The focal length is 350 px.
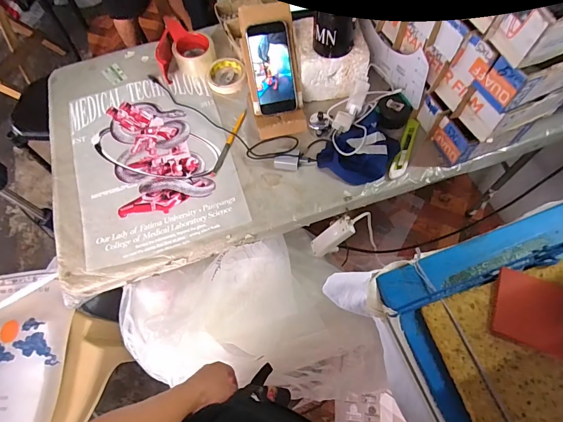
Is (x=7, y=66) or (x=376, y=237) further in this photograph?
(x=7, y=66)

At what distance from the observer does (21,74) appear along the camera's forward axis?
5.901ft

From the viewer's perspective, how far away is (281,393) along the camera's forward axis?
71.8 cm

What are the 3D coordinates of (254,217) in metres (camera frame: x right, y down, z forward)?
(-0.053, 0.013, 0.670)

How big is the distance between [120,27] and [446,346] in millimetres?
1887

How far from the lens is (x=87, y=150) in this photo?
76.8cm

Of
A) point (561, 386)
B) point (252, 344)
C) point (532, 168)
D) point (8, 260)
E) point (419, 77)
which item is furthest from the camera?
point (8, 260)

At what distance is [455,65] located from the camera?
612 mm

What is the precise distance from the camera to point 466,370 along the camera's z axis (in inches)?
14.38

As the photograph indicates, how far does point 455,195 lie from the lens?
1.533 m

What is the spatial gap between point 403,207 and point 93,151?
1.207m

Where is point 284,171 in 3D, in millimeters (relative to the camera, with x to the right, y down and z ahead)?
(6, -82, 720)

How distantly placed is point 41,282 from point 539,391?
3.507 feet

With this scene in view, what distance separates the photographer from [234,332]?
82.1 cm

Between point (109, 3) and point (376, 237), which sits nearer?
point (376, 237)

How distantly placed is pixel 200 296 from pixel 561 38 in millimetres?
733

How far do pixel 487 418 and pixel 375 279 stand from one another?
0.171 meters

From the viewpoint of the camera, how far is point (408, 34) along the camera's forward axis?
27.28 inches

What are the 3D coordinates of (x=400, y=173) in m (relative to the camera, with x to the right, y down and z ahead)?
(0.235, -0.074, 0.692)

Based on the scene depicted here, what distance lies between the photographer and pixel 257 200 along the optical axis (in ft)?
2.267

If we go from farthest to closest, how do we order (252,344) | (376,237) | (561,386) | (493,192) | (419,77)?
(376,237) → (493,192) → (252,344) → (419,77) → (561,386)

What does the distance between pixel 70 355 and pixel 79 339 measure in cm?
3.9
